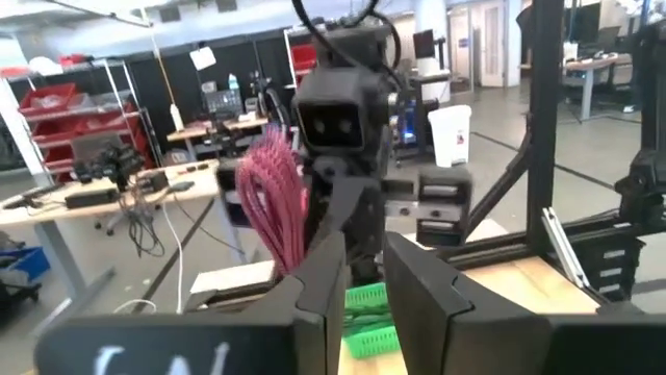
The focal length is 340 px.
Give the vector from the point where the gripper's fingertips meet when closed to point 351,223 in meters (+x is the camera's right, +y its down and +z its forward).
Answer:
(-0.001, 0.001, 0.097)

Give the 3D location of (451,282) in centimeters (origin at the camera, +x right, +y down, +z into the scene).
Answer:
(2.4, 1.9, 7.1)

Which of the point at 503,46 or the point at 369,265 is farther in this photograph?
the point at 503,46

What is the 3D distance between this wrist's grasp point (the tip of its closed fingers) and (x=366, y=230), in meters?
0.11

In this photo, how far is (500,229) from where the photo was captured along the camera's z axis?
0.80 m

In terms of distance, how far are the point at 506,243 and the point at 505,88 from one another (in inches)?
214.03

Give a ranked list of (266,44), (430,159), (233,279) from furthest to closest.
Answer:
(266,44)
(430,159)
(233,279)

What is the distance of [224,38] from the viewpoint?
14.257ft

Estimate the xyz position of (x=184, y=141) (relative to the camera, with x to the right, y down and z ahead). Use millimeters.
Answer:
(-1863, -609, 4138)

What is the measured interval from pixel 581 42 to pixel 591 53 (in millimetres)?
226

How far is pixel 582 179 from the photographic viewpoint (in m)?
3.04

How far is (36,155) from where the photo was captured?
4075mm

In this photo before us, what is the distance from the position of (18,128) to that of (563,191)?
6024mm

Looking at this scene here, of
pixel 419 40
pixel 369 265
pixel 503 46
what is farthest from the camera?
pixel 503 46

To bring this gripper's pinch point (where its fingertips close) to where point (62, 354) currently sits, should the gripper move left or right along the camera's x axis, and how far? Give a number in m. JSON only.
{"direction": "left", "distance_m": 0.040}

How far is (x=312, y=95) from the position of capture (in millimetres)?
217

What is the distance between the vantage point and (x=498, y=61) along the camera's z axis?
5.13 m

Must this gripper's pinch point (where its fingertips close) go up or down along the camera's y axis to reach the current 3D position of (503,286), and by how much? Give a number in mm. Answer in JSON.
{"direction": "down", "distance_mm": 161}

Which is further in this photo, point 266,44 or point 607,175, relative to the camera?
point 266,44

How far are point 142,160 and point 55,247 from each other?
0.82 metres

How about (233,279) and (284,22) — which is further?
(284,22)

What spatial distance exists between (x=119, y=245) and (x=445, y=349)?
3737 millimetres

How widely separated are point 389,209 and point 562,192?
3249 millimetres

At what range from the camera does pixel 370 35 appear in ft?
0.84

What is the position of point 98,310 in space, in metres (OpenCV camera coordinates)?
(-1.581, 0.800, 2.219)

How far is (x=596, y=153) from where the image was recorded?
349.1 cm

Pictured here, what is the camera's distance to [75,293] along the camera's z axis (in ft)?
7.66
